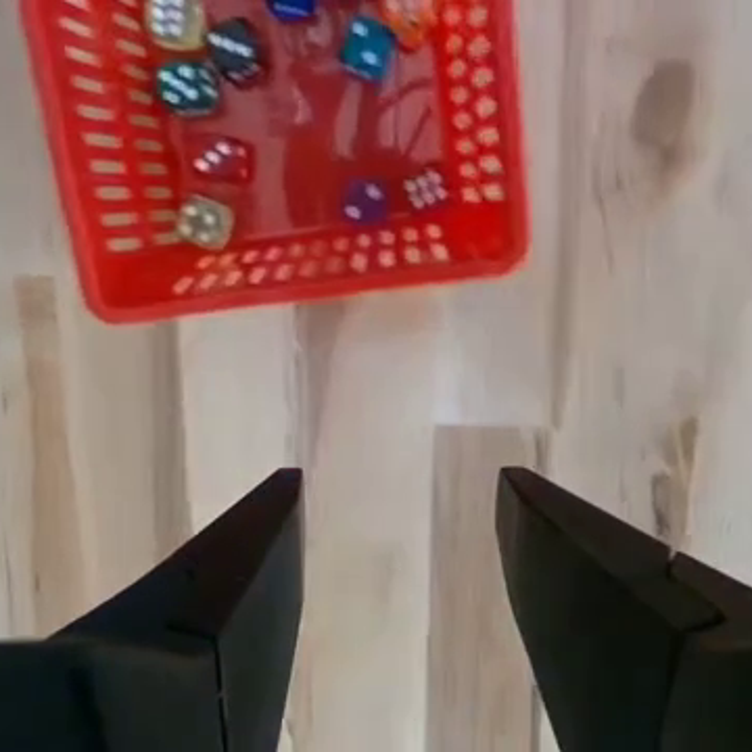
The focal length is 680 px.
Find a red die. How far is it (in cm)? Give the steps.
Pixel: (218, 155)
Edge pixels: (186, 157), (253, 157)
Size in pixels = 253 − 186 = 67 px
True size ≈ 2.1 cm
Distance from the camera = focal length × true size ÷ size in pixels = 680 × 2.1 ÷ 67 = 21.3 cm
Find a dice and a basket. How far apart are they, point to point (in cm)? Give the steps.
Dice: pixel (203, 228), depth ≈ 21.1 cm
Basket: pixel (335, 128), depth ≈ 21.2 cm
Offset in the image plane ≈ 5.1 cm
Depth offset = 21.2 − 21.1 = 0.1 cm
Straight-line distance = √(offset in the image plane² + depth offset²) = √(5.1² + 0.1²) = 5.1 cm
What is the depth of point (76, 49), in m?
0.174
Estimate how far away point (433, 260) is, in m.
0.174
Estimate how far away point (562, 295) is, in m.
0.221
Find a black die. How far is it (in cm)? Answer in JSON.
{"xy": [237, 51], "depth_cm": 19.8}
